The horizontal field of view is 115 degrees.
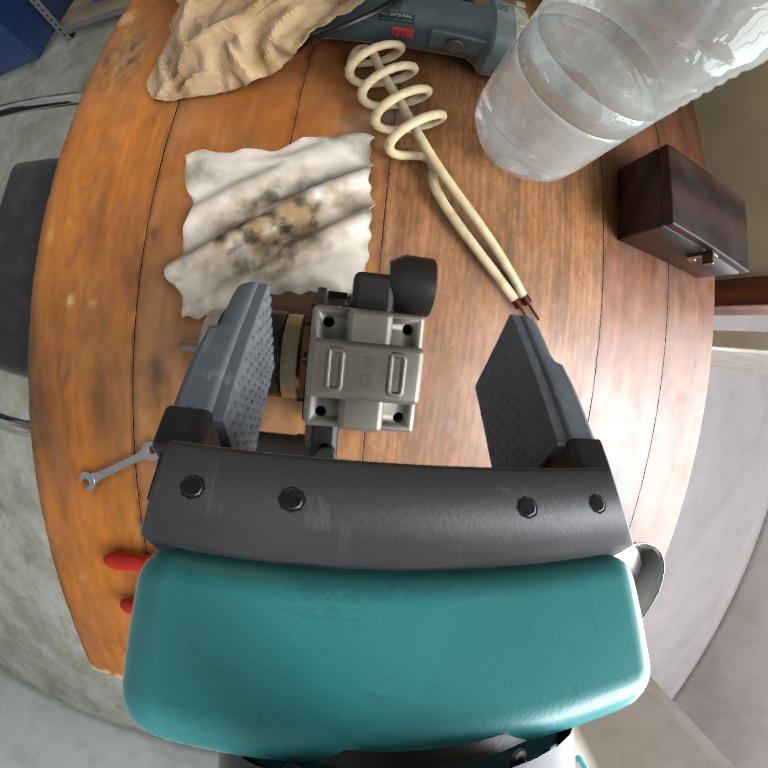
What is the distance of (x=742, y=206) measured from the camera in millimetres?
229

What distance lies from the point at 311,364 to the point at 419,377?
0.162 ft

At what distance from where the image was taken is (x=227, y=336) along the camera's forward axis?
0.303 ft

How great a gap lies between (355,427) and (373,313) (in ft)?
0.174

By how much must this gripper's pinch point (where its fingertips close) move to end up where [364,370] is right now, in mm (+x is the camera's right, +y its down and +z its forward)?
(-9, 9, 41)

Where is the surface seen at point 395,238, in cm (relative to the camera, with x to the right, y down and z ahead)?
(0.9, -10.8, 27.1)

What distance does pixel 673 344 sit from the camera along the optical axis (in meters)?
0.314

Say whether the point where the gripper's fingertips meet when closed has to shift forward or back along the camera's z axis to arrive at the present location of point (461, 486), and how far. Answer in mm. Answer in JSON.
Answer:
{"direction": "back", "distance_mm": 63}

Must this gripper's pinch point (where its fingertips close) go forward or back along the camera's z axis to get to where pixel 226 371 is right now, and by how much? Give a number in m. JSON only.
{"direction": "back", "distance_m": 0.045}

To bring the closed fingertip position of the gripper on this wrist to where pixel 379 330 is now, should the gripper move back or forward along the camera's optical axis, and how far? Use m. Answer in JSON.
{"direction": "forward", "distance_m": 0.042}

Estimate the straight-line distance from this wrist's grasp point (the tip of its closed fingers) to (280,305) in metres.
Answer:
0.162

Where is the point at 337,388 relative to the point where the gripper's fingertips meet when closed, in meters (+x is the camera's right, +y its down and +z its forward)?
(-0.021, 0.017, 0.039)

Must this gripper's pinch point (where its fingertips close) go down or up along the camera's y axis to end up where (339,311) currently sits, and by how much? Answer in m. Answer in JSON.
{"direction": "up", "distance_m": 0.019}

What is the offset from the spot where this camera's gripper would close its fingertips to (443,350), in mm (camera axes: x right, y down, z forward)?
(44, -10, 155)

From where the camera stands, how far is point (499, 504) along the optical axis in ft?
0.218

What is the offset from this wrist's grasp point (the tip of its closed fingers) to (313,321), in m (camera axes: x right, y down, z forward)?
(-0.034, -0.014, 0.046)

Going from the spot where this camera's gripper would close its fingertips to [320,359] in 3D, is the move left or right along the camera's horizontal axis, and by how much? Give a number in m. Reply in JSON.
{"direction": "left", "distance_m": 0.029}

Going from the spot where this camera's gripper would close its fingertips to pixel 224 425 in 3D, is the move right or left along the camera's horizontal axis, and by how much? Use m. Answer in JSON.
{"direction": "left", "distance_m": 0.035}

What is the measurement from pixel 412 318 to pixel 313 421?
0.225ft

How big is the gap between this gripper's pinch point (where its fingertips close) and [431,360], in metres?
0.159
